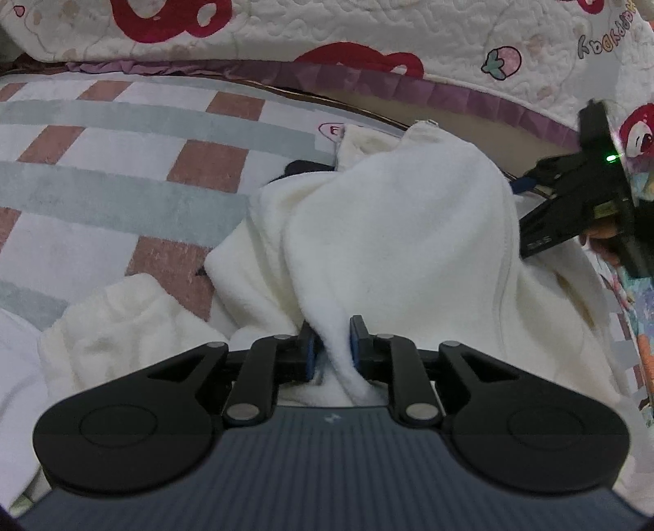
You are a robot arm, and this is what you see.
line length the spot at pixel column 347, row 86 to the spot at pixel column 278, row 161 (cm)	21.0
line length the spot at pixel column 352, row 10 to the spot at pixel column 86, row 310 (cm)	44.7
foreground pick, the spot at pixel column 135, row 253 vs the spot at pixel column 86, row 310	spot at pixel column 86, row 310
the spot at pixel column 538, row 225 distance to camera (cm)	22.2
